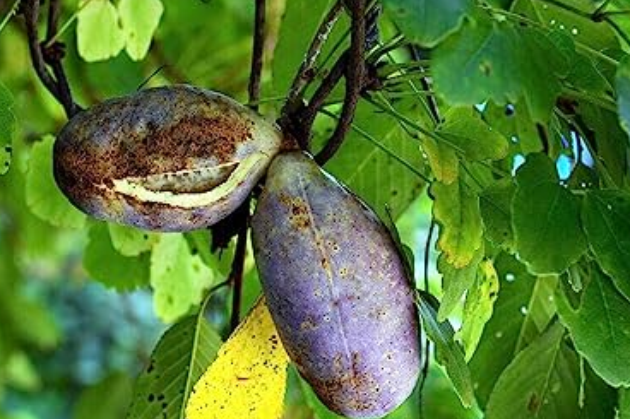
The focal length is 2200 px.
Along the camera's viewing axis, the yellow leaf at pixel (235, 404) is 807 mm out.
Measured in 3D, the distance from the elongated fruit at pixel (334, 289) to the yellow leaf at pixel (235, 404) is 80 mm.
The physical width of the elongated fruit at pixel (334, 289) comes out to 48 mm.
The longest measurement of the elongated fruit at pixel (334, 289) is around 96 mm.
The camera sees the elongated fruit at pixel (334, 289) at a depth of 751 mm.
